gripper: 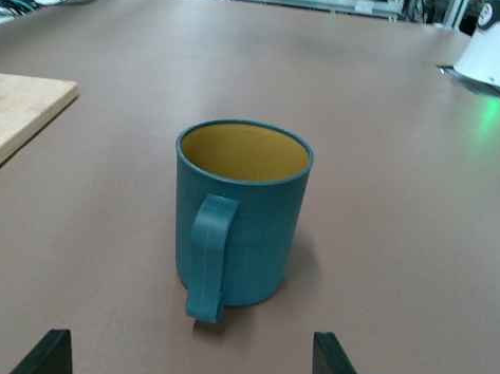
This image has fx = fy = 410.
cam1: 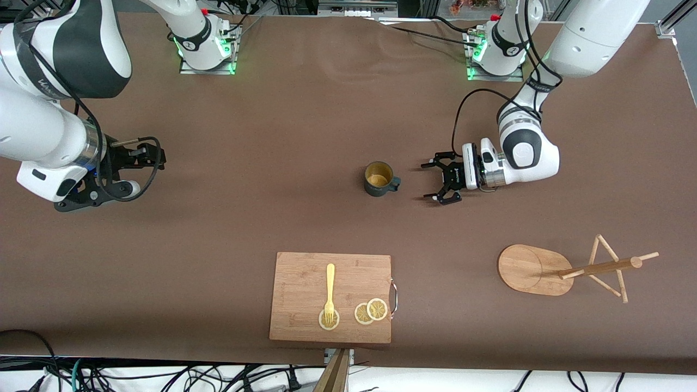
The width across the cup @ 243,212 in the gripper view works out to 0.07 m.
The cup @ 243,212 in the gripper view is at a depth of 0.21 m.
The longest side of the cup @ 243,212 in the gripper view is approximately 0.12 m.
